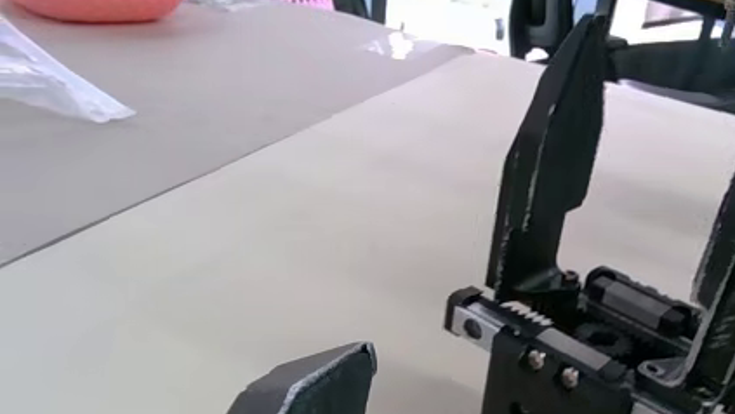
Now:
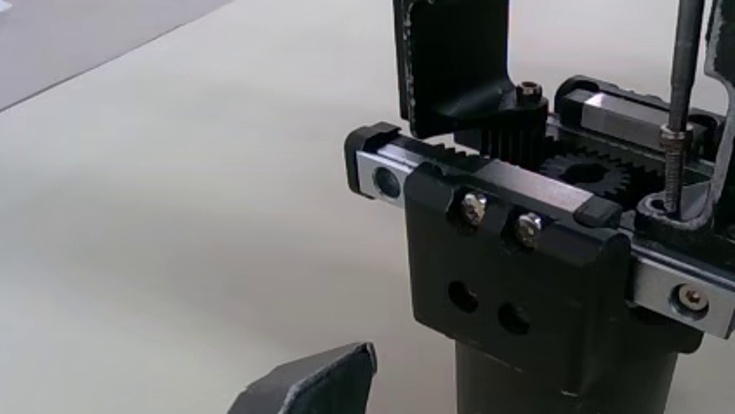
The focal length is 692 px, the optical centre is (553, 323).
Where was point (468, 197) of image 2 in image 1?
[533, 352]
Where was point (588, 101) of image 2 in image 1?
[608, 288]
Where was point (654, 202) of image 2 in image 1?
[648, 366]
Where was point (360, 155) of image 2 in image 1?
[457, 309]
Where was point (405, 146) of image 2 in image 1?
[485, 305]
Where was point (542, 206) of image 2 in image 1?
[579, 363]
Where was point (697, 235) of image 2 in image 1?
[673, 391]
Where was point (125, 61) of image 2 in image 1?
[228, 172]
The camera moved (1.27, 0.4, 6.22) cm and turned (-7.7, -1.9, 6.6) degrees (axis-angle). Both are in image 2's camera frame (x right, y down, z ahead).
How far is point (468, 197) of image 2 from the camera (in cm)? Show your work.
In image 1: (533, 352)
Lens distortion: small
With the camera's turn undone = (533, 352) rotated by (7.7, 1.9, -6.6) degrees = (554, 260)
Shift in x = 554 − 468 = 86 px
Pixels from centre = 554 − 553 = 1 px
Depth = (focal length × move right − pixels from centre × move ahead) / shift = (692 × 1.27 − 1 × 6.22) / 86 = (878.84 − 6.22) / 86 = 872.62 / 86 = 10.1 cm
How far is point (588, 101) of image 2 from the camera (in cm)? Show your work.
In image 1: (608, 288)
Lens distortion: small
With the camera's turn undone = (608, 288) rotated by (7.7, 1.9, -6.6) degrees = (622, 186)
Shift in y = 186 − 101 = 85 px
Pixels from centre = 186 − 323 = -137 px
Depth = (focal length × move down − pixels from centre × move ahead) / shift = (692 × 0.4 − (-137) × 6.22) / 85 = (276.8 − (-852.14)) / 85 = 1128.94 / 85 = 13.3 cm
